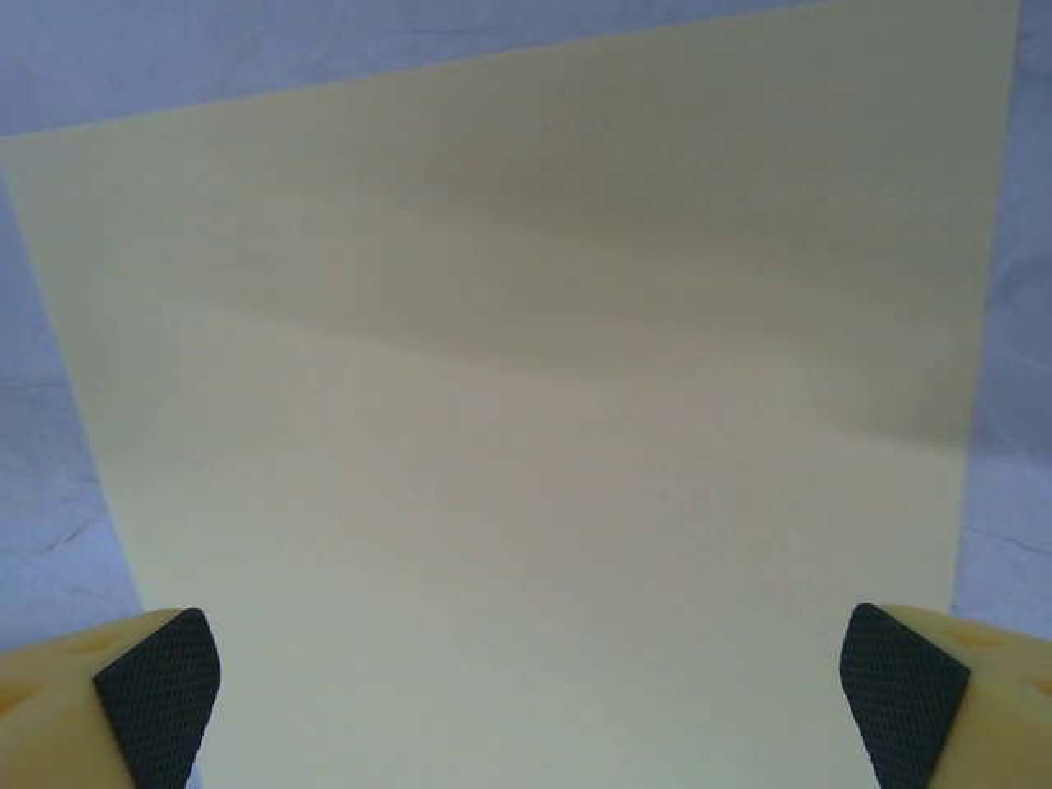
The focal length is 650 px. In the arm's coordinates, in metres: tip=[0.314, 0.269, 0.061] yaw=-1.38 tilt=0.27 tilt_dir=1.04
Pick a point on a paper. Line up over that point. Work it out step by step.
Paper: at (523, 387)
Going straight down, the gripper lands at: (573, 498)
Error right in the picture ≈ -0.010 m
Error up in the picture ≈ 0.025 m
Picture right, in the arm's axes = (cos(yaw), sin(yaw)) = (cos(-1.38), sin(-1.38)) = (0.190, -0.982)
Picture up, in the arm's axes = (-sin(yaw), cos(yaw)) = (0.982, 0.190)
Move = error right × picture right + error up × picture up = -0.010 × (0.190, -0.982) + 0.025 × (0.982, 0.190) = (0.023, 0.015) m
Goal = tip + move = (0.314, 0.269) + (0.023, 0.015) = (0.337, 0.284) m
Length of the move = √(0.023² + 0.015²) = 0.027 m
Lined up before the move (within 0.02 m)? 0.027 ≥ 0.02, so no
